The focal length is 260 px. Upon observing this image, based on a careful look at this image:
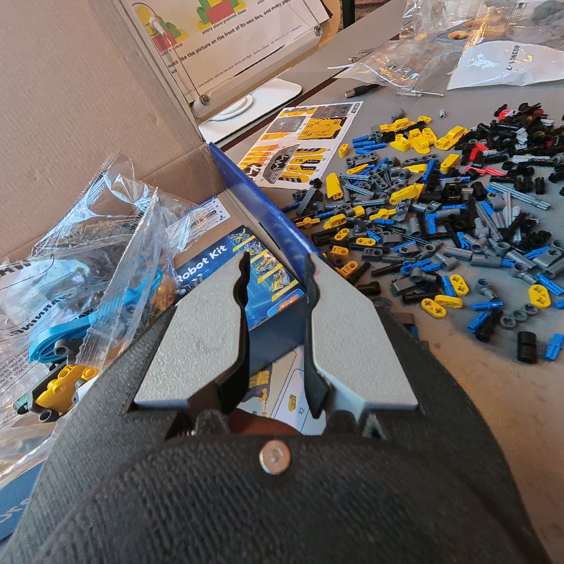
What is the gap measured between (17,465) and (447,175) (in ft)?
1.17

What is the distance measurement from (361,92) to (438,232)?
0.28 metres

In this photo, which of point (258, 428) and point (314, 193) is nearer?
point (258, 428)

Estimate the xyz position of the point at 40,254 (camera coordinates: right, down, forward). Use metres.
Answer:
(-0.227, -0.026, 0.235)

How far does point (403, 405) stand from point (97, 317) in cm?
19.3

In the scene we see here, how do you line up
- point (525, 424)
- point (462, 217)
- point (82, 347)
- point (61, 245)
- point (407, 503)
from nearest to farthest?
1. point (407, 503)
2. point (525, 424)
3. point (82, 347)
4. point (462, 217)
5. point (61, 245)

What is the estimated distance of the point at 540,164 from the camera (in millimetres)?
216

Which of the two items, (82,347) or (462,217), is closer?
(82,347)

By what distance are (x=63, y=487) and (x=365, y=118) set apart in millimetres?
406

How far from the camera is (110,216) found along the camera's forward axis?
0.24 metres

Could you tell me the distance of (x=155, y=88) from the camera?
257mm

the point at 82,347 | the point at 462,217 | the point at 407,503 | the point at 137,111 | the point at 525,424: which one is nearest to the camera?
the point at 407,503

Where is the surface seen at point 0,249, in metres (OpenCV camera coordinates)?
(-0.288, -0.034, 0.257)

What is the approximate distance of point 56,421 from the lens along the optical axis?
165 millimetres

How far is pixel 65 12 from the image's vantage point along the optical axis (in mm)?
226

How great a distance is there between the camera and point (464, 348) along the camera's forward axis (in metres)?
0.16

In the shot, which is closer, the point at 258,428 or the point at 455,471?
the point at 455,471

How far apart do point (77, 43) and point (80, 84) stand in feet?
0.11

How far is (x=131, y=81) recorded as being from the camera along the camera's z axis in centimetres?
25.0

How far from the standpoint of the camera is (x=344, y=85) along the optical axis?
1.308 ft

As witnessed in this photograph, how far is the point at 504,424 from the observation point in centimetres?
13.4

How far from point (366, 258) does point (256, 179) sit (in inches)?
7.32

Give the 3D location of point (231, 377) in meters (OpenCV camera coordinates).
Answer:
(-0.014, 0.026, 0.070)
